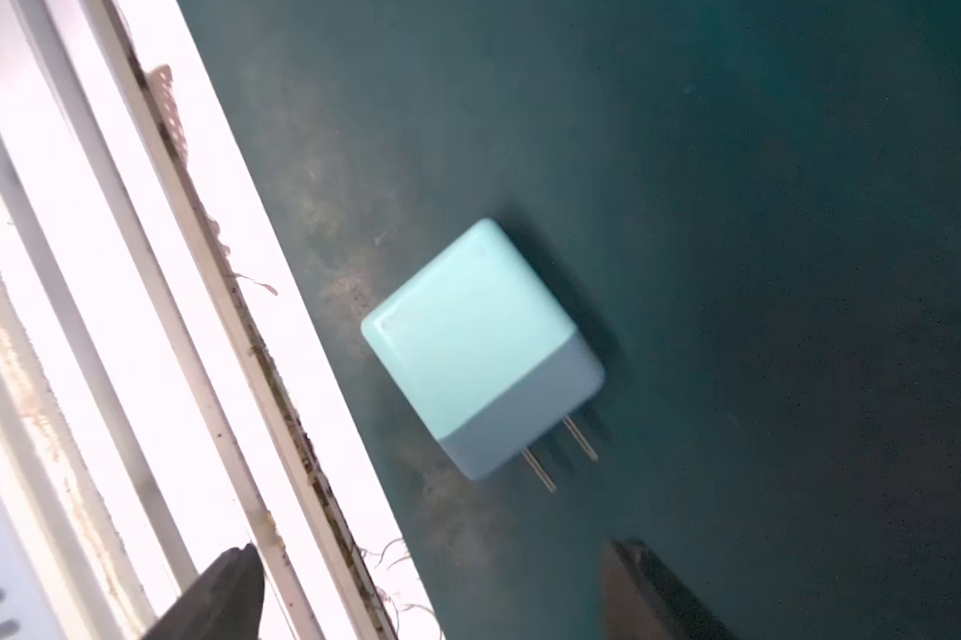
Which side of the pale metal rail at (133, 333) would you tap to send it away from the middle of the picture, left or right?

right

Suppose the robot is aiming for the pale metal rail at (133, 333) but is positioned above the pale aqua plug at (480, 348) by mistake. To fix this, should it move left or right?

left

